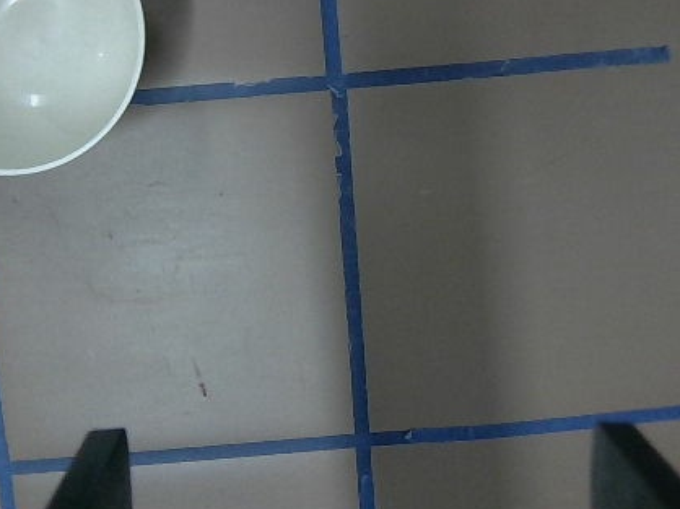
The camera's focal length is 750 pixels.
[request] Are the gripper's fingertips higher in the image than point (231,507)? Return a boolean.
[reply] True.
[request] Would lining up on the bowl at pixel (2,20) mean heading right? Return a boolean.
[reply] false
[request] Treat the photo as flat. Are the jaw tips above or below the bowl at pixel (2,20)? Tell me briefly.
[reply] The jaw tips appear below the bowl at pixel (2,20) in the photo.
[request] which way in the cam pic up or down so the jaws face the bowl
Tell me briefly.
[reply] Up, in its own frame.
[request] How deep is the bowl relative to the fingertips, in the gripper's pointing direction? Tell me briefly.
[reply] Something like 314 mm.
